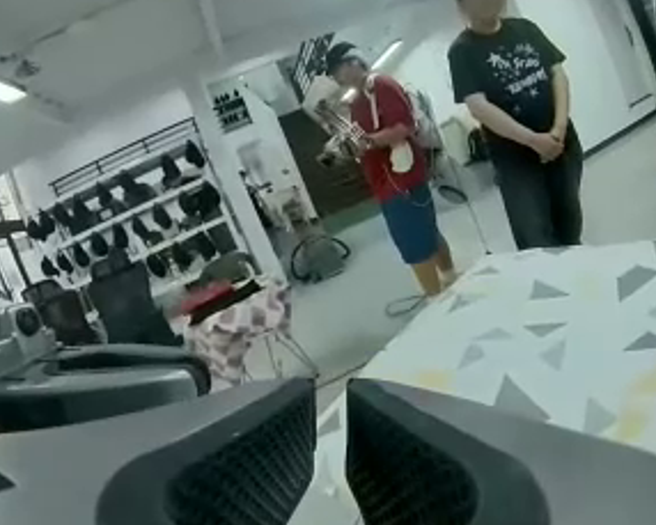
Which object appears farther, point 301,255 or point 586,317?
point 301,255

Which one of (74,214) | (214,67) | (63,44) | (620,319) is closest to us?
(620,319)

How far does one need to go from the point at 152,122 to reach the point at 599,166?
5.45 metres

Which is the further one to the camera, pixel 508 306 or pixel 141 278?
pixel 141 278

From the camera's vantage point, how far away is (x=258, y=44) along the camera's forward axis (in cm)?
359.5

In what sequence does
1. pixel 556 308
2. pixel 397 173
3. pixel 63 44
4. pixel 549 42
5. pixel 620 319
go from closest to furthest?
pixel 620 319 < pixel 556 308 < pixel 549 42 < pixel 397 173 < pixel 63 44

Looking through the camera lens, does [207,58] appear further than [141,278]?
Yes

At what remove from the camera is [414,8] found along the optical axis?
409.4 cm

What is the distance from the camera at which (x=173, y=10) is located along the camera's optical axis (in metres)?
2.52

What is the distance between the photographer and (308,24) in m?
3.65

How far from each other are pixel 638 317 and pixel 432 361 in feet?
1.20

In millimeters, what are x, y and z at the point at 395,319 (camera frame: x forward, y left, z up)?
(2360, -459, -396)

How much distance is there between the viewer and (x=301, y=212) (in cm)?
592.1

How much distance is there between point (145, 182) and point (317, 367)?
2600 millimetres

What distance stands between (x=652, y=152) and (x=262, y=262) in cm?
452.4

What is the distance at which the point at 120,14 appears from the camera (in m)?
2.23

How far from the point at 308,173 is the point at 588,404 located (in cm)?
593.8

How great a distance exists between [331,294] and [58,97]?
3711 millimetres

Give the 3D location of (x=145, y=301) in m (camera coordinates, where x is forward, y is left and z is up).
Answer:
(2.559, 1.419, -0.333)

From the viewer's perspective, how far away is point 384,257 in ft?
11.94

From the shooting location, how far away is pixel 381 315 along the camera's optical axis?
8.248 ft

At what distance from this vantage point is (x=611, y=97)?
11.568 ft

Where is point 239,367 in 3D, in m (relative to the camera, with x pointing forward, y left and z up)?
(1.603, 0.411, -0.501)
